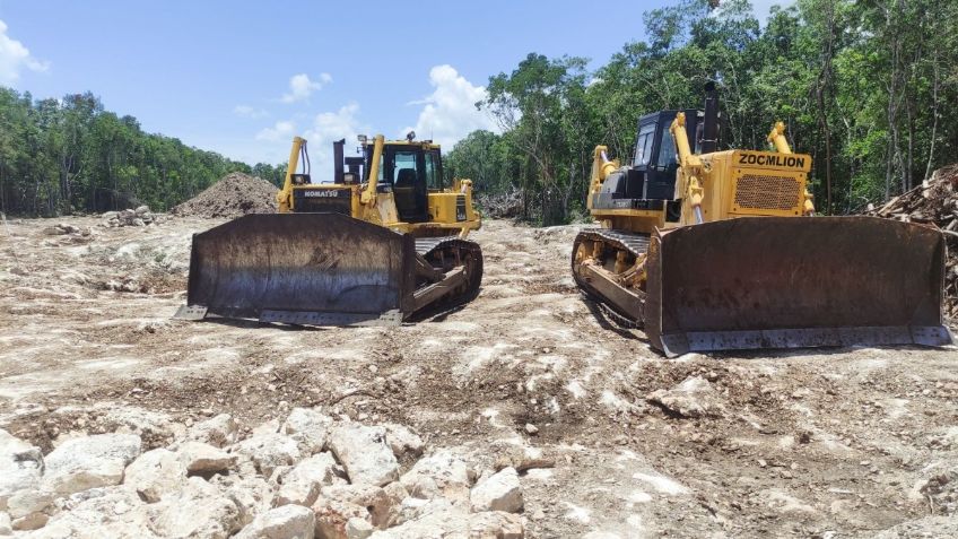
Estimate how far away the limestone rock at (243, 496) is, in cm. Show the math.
Endpoints: (219, 475), (245, 524)
Physical size ≈ 29.9 cm
Size in the image = √((245 − 219)² + (524 − 475)²) = 55 px
Focal length ≈ 650 px
Distance from the camera = focal length × physical size / size in the image = 650 × 29.9 / 55 = 353.4 cm
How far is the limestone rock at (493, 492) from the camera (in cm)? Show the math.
Endpoints: (469, 497), (523, 497)
Physical size ≈ 28.9 cm
Size in the image = 523 − 469 = 54 px
Distance from the camera = focal length × physical size / size in the image = 650 × 28.9 / 54 = 347.9 cm
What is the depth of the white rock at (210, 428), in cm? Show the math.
Endpoints: (190, 439), (235, 420)
Physical size ≈ 32.6 cm
Size in the image = √((235 − 190)² + (439 − 420)²) = 49 px
Distance from the camera = focal length × physical size / size in the image = 650 × 32.6 / 49 = 432.4 cm
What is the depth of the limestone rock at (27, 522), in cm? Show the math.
Endpoints: (11, 526), (48, 518)
Physical size ≈ 18.7 cm
Size in the image = √((48 − 11)² + (526 − 518)²) = 38 px
Distance from the camera = focal length × physical size / size in the image = 650 × 18.7 / 38 = 319.9 cm
